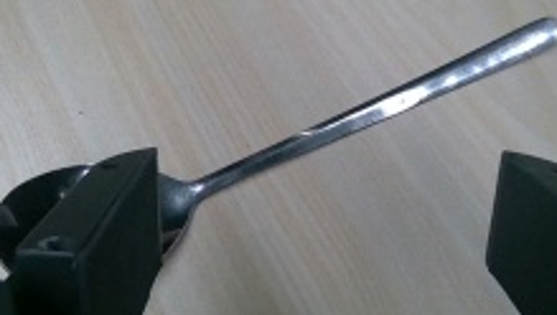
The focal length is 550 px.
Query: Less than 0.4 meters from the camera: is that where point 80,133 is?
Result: Yes
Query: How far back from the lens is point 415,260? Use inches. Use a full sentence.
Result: The estimated depth of point 415,260 from the camera is 6 inches.
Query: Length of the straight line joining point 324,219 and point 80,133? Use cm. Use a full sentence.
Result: Measured point to point, point 324,219 and point 80,133 are 8 centimeters apart.
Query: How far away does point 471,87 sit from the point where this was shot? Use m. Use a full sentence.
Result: Point 471,87 is at a depth of 0.18 meters.
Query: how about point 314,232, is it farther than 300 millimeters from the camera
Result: No
